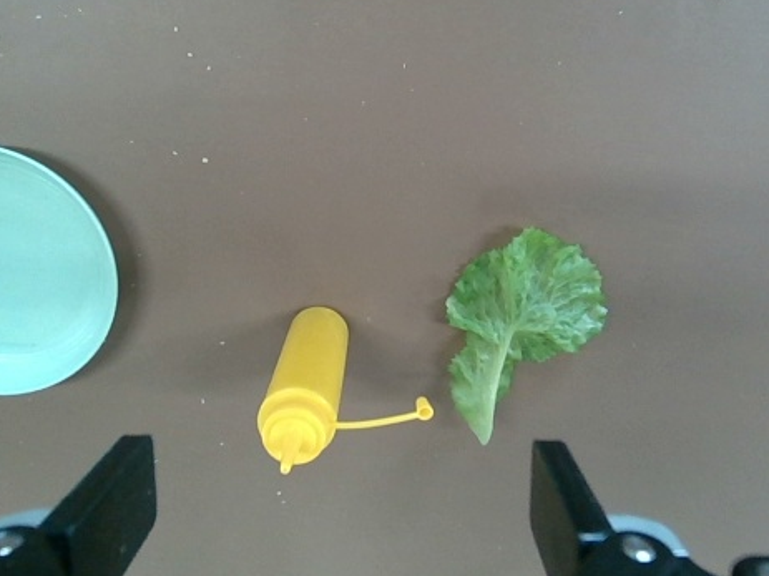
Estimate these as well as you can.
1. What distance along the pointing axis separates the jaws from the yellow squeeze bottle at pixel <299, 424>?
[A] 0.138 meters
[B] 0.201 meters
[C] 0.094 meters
B
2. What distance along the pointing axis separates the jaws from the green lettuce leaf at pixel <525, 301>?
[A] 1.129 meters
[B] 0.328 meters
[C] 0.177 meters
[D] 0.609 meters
B
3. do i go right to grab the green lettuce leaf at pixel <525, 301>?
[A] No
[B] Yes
B
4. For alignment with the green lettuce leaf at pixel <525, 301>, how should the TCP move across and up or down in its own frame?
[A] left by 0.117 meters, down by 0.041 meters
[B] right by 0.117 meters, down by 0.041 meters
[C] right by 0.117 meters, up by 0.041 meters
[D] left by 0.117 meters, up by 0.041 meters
B
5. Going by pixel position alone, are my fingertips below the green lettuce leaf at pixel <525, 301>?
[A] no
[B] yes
B
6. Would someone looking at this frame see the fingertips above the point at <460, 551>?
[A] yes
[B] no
A
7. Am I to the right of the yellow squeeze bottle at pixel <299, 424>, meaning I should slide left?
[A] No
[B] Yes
B
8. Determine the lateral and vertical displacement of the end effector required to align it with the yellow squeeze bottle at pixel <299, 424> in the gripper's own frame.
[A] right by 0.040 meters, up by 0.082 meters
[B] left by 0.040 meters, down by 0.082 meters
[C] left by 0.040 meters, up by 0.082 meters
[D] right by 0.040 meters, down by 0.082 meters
B
